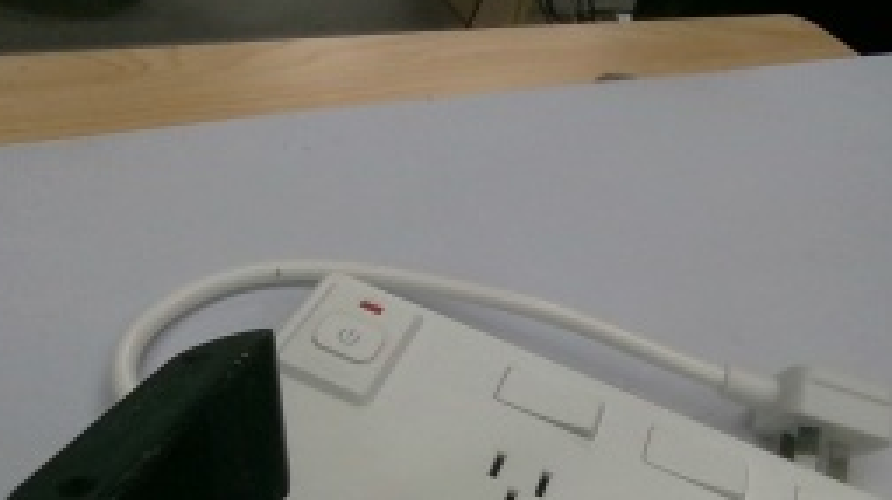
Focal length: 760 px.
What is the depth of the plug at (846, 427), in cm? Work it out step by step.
Physical size ≈ 3.5 cm
Endpoints: (775, 399), (885, 443)
Size in pixels = √((885 - 775)² + (443 - 399)²) = 118 px
Distance = focal length · physical size / size in pixels = 760 · 3.5 / 118 = 22.5 cm
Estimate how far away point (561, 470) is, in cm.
20.0
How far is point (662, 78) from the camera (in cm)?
42.8
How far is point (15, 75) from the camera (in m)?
0.330
